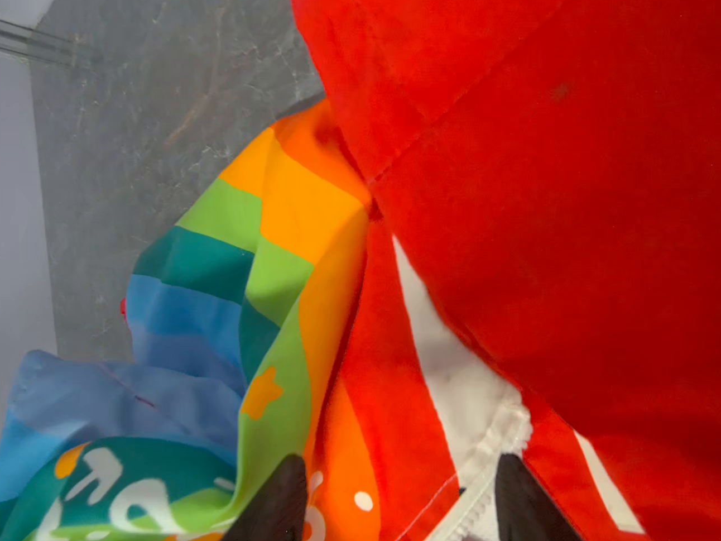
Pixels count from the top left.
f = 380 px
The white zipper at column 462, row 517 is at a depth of 11.6 cm.
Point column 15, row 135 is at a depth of 58.0 cm.
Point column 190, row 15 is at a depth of 26.3 cm.
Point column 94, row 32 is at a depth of 38.8 cm.
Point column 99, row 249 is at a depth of 42.8 cm.
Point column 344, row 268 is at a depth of 14.1 cm.
